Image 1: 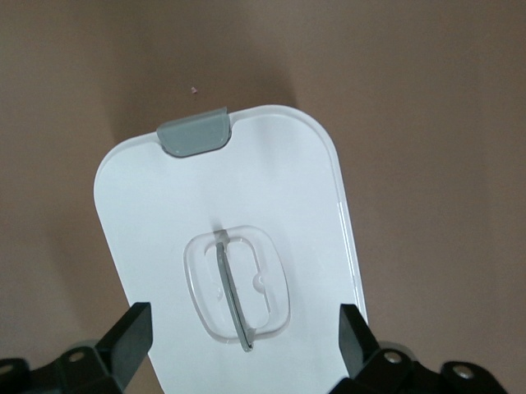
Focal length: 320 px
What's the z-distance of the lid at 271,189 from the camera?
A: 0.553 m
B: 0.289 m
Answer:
B
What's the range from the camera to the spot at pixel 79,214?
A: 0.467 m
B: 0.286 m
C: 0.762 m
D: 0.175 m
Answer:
A
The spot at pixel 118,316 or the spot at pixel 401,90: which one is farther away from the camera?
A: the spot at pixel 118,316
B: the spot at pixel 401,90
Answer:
A
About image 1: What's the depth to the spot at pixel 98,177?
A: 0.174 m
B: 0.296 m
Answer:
B
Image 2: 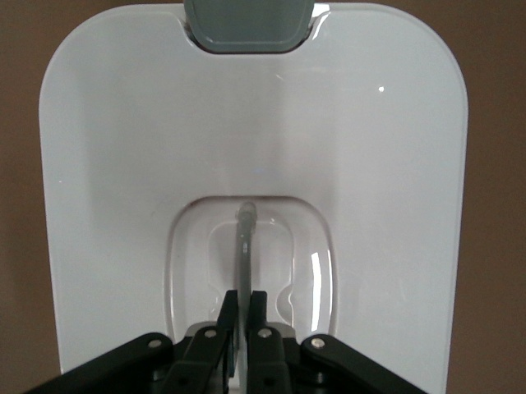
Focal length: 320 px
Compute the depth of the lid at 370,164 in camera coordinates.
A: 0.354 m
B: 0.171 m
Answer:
B
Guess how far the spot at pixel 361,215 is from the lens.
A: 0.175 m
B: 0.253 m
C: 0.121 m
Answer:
A
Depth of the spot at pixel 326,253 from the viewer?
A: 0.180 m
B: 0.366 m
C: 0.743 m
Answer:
A
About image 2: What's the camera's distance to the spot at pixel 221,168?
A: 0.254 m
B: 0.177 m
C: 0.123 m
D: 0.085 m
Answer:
B
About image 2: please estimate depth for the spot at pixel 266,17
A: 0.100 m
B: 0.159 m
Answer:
B
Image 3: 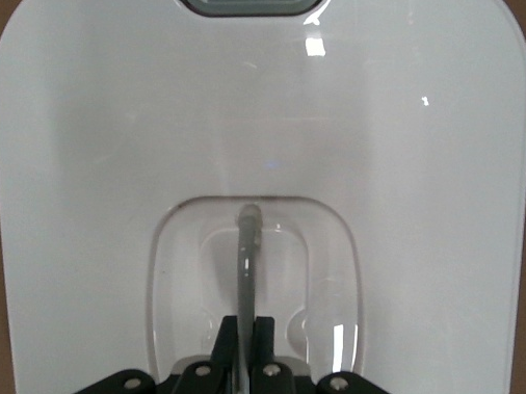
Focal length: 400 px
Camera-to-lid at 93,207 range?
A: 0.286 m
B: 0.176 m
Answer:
B
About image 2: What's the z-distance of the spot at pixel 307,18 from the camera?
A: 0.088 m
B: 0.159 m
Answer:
B
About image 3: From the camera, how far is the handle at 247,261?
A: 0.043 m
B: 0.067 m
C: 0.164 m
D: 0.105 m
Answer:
C
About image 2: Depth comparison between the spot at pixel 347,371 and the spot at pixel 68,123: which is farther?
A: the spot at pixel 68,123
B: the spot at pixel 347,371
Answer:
A
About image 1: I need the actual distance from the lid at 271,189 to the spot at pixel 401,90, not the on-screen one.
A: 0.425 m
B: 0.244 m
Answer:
B
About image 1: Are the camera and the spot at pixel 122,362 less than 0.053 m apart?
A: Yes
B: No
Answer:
B
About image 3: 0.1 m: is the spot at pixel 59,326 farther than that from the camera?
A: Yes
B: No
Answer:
A
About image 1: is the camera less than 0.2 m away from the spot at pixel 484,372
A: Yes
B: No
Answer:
A
